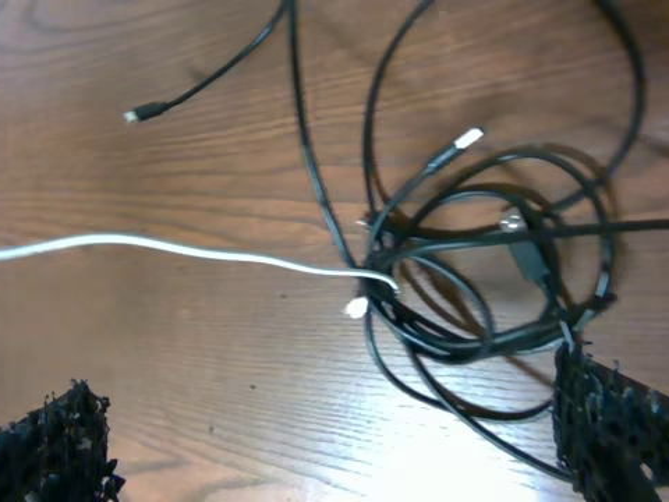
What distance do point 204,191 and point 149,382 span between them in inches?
6.97

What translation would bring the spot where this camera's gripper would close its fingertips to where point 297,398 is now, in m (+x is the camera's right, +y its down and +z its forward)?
(-0.022, 0.072, 0.232)

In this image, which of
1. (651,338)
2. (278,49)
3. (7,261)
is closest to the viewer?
(651,338)

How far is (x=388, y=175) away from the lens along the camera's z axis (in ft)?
0.963

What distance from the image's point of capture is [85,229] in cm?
42.0

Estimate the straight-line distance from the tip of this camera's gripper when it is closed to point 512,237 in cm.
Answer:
20.1

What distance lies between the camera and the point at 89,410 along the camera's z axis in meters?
0.091

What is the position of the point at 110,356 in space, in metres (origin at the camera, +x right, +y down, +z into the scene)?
(-0.209, 0.098, 0.411)

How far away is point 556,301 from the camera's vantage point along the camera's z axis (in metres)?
0.253

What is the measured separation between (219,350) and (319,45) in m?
0.240

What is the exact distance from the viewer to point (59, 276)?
44.0 centimetres

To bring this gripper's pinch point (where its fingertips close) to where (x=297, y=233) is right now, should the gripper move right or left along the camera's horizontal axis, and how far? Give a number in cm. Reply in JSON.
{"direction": "left", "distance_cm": 2.2}

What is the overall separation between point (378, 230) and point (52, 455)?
23.1cm

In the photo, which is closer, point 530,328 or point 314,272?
point 530,328

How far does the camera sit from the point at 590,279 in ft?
0.814

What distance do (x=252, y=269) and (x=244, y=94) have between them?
13.3cm

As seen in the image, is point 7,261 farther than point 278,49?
Yes

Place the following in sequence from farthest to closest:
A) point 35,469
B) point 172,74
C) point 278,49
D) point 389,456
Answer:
point 172,74
point 278,49
point 389,456
point 35,469

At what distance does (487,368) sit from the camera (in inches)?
10.70

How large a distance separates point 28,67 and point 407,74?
408 millimetres

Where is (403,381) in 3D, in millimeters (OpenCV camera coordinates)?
(44, 84, 294)

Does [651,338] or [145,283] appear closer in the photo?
[651,338]

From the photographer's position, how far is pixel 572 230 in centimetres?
25.0

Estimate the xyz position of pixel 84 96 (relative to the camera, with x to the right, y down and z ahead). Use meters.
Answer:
(-0.238, -0.146, 0.415)

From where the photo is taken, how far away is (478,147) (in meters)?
0.269

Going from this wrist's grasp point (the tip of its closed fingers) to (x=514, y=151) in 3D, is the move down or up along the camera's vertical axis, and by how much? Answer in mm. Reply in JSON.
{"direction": "up", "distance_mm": 91}

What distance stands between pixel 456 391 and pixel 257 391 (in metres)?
0.148
